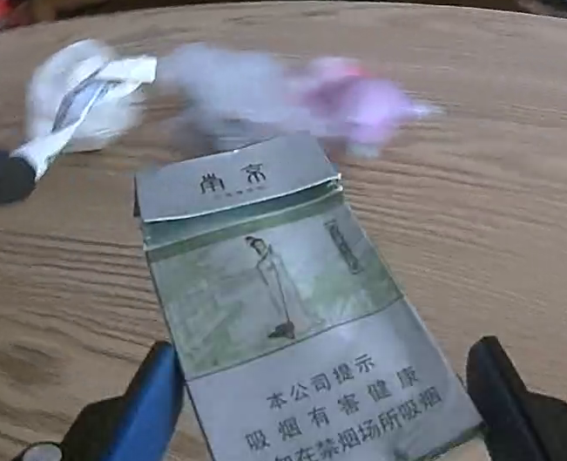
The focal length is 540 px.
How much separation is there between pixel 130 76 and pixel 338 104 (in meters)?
0.123

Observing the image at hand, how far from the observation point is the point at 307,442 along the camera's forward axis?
103mm

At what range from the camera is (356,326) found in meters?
0.118

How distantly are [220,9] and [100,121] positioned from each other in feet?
0.731

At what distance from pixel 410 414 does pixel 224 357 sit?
4.2 cm

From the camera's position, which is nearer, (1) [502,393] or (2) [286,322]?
(1) [502,393]

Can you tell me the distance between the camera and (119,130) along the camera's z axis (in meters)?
0.337

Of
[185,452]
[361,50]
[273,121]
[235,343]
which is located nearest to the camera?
[235,343]

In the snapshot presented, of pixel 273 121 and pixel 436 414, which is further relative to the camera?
pixel 273 121

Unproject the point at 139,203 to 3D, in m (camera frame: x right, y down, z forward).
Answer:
(-0.040, -0.007, 0.143)

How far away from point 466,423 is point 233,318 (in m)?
0.056

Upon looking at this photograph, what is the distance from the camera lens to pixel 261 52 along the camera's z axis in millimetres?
408

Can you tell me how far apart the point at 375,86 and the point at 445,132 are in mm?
55

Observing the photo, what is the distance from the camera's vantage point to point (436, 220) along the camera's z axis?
269mm

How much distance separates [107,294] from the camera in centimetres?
26.7

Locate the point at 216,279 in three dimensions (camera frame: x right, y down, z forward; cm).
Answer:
(-1.6, 1.2, 12.6)

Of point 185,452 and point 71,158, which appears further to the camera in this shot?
point 71,158

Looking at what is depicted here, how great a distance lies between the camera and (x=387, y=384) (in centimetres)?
10.9

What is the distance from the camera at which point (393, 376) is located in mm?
110

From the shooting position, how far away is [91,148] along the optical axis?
35.6 centimetres

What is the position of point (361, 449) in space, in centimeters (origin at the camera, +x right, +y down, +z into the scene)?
(1.5, 4.5, 10.2)

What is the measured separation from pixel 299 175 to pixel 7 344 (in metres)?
0.201

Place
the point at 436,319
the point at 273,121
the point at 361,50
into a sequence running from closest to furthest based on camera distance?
the point at 436,319, the point at 273,121, the point at 361,50
